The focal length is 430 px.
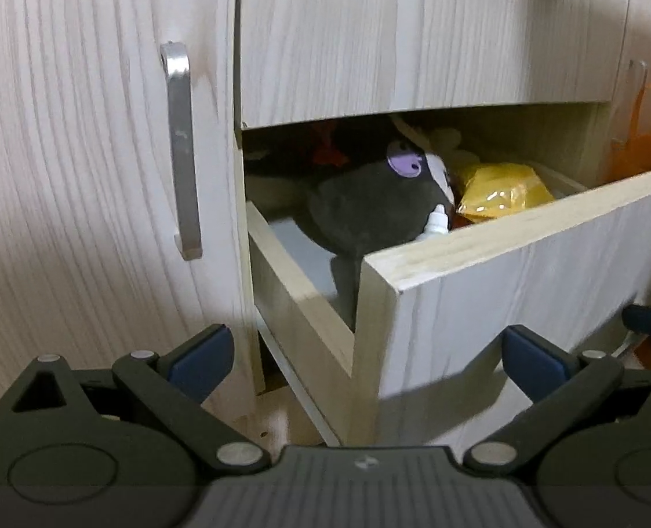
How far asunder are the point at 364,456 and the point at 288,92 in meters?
0.170

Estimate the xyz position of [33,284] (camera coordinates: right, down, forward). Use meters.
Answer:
(-0.149, 0.013, 0.183)

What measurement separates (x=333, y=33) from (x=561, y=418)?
7.22 inches

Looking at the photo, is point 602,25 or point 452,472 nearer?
point 452,472

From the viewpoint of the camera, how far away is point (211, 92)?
0.174 metres

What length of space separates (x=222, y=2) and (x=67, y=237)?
0.127 m

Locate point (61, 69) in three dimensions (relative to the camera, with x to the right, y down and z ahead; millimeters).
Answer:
(-110, -76, 139)

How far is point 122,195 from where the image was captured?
182 mm

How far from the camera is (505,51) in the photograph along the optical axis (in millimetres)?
230

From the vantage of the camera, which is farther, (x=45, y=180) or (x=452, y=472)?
(x=45, y=180)

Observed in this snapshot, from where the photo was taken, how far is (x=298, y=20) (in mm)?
172

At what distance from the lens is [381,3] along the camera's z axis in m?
0.182

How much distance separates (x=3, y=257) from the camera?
0.168 metres

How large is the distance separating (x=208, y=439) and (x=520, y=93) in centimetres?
28.1

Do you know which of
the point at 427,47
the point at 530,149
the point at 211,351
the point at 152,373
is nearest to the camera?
the point at 152,373

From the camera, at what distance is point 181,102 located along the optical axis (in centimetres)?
16.9

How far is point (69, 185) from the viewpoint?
0.547 feet

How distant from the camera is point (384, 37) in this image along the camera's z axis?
0.637 ft

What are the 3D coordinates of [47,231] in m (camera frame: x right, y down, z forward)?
(-0.132, -0.013, 0.173)

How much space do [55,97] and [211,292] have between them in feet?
0.444

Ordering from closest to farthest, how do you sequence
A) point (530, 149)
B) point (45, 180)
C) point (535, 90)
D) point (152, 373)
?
point (152, 373), point (45, 180), point (535, 90), point (530, 149)

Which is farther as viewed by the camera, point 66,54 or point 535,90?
point 535,90

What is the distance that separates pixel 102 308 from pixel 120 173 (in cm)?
7.9
